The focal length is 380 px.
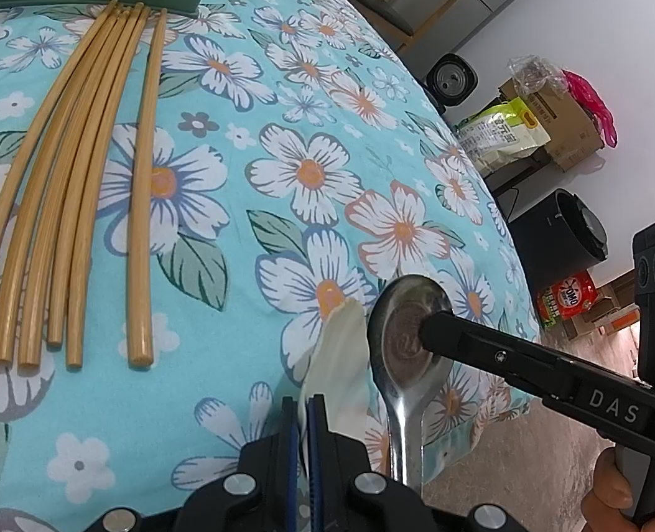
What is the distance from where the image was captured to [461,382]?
0.202m

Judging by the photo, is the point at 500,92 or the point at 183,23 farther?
the point at 500,92

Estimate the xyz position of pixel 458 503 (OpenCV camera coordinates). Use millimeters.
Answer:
(360, 603, 823)

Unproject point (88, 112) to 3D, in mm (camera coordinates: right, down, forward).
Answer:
(-98, -69, 130)

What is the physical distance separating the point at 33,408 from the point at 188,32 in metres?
0.233

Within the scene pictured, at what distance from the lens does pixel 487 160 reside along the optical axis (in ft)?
4.983

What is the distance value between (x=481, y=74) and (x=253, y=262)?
2419 millimetres

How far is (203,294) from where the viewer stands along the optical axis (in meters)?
0.124

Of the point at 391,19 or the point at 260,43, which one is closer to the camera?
the point at 260,43

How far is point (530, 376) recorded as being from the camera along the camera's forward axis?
0.133 meters

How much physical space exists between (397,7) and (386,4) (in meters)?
0.524

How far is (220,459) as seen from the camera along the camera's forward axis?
0.322ft

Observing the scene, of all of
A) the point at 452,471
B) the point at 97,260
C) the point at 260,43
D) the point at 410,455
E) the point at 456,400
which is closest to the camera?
the point at 97,260

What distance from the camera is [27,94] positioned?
0.118 m

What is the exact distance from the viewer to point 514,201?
1859 millimetres

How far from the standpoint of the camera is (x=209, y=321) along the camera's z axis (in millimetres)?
120

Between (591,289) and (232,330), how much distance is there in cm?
186.9

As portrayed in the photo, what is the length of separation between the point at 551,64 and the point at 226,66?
190.3cm

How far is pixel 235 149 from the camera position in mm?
171

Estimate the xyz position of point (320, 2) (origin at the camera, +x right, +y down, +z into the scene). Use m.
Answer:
(-0.001, -0.321, 0.385)

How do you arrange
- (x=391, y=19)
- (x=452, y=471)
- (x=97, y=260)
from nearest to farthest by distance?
1. (x=97, y=260)
2. (x=452, y=471)
3. (x=391, y=19)

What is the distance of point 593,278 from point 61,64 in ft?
7.192

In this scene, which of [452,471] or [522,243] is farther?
[522,243]
